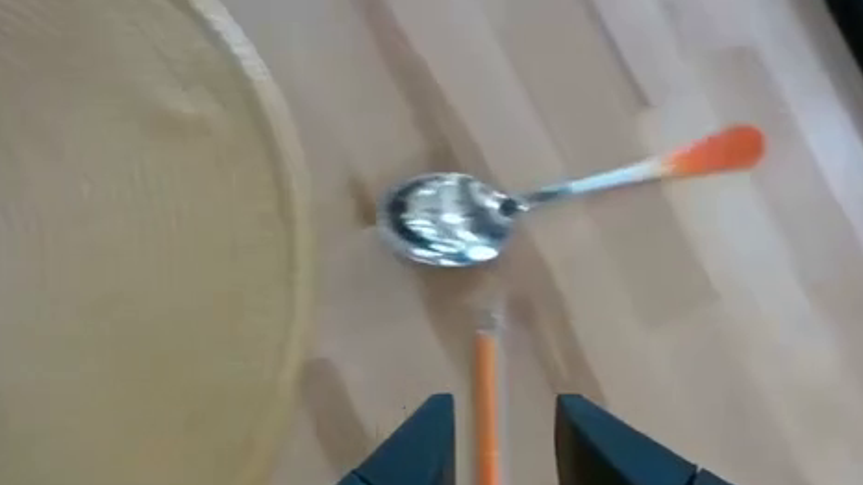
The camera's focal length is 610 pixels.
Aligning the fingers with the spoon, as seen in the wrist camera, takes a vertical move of 1.0 centimetres up.
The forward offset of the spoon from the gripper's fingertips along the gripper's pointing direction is 15.3 centimetres.
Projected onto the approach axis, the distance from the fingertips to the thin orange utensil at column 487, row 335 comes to 14.9 centimetres.
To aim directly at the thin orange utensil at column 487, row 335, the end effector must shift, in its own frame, down.
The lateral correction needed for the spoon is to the left.
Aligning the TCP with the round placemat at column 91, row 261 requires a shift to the left.
